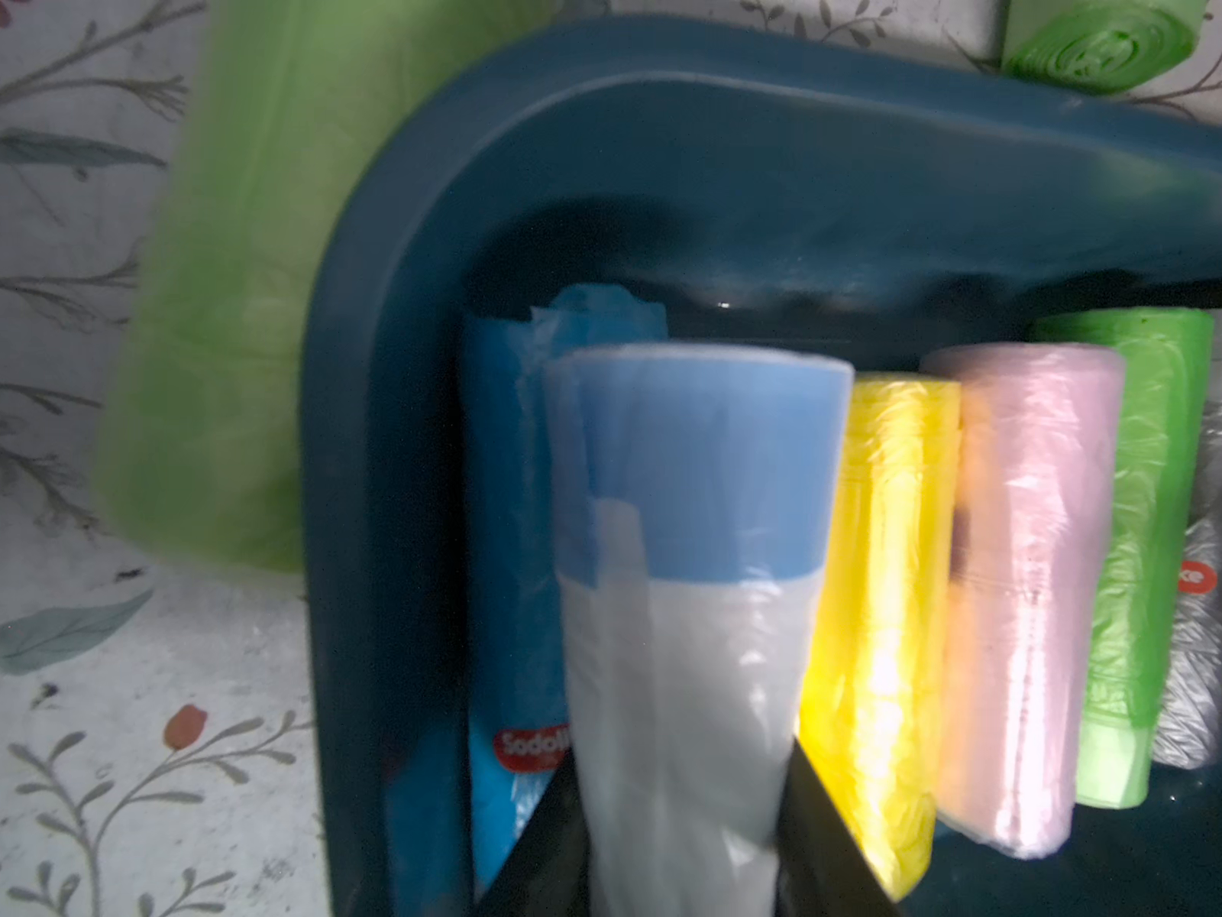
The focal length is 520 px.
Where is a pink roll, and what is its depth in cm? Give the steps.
Position in the image: (1039, 393)
Endpoints: (1023, 344), (1023, 858)
Size in pixels = 858 - 344 = 514 px
Actual size ≈ 12.8 cm
Distance from the camera = focal length * actual size / size in pixels = 520 * 12.8 / 514 = 12.9 cm
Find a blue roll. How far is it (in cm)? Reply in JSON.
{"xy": [515, 632], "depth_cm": 9.9}
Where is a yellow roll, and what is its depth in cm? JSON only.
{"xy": [871, 689], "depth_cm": 12.8}
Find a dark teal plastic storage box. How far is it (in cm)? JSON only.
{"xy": [856, 196], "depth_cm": 10.6}
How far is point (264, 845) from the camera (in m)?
0.135
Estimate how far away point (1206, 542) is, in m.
0.167
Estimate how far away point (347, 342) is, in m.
0.061
